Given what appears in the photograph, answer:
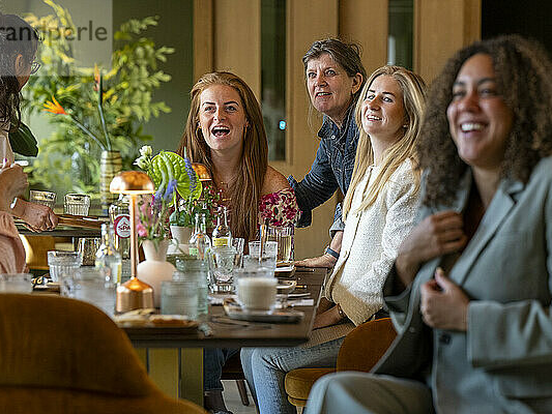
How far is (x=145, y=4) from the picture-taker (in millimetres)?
11776

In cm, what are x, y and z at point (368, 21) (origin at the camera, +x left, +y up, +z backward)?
(-60, 122, -1051)

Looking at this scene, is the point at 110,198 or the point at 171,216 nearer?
the point at 171,216

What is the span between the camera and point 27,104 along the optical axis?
11623 millimetres

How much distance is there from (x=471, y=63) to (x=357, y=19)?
726 centimetres

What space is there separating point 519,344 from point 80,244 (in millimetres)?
2828

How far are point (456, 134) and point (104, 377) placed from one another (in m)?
0.89

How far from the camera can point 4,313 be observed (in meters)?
3.15

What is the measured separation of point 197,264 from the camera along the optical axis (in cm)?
442

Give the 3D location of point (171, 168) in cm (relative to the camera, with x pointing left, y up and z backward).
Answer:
(33, 12, -501)

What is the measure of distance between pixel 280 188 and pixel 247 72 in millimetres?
3840

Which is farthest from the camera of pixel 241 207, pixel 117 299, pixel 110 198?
pixel 110 198

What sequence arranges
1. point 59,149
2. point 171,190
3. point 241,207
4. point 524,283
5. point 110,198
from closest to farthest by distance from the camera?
point 524,283, point 171,190, point 241,207, point 110,198, point 59,149

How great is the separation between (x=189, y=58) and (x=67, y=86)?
92 cm

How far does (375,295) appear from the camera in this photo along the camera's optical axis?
5111 mm

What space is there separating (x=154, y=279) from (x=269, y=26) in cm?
650

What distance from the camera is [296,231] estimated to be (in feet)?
34.6

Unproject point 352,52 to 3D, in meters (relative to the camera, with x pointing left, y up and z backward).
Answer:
(-0.37, 0.75, -7.78)

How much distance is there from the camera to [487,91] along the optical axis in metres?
3.29

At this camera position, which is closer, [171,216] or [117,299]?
[117,299]

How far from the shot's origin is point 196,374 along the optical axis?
463 cm

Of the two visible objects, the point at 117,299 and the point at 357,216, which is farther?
the point at 357,216

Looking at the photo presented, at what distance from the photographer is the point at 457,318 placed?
10.5 ft
